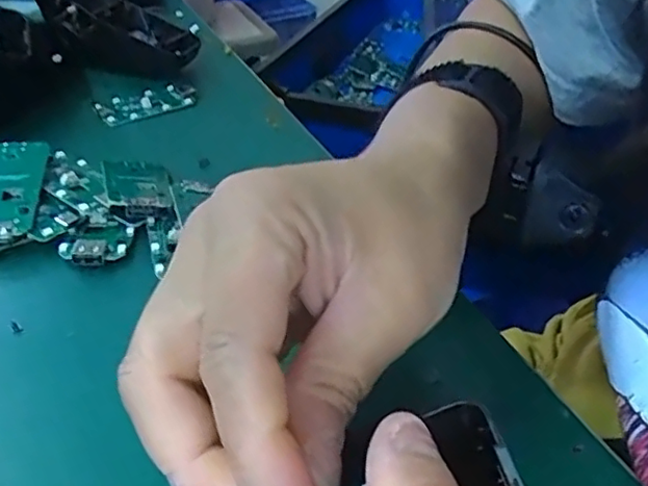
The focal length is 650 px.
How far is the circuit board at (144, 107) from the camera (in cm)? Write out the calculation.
Opposite edges: (97, 115), (195, 91)
Real size ≈ 6.3 cm
Size in the image = √((195 − 97)² + (115 − 91)²) = 101 px
Depth = focal length × real size / size in the image = 650 × 6.3 / 101 = 40.5 cm
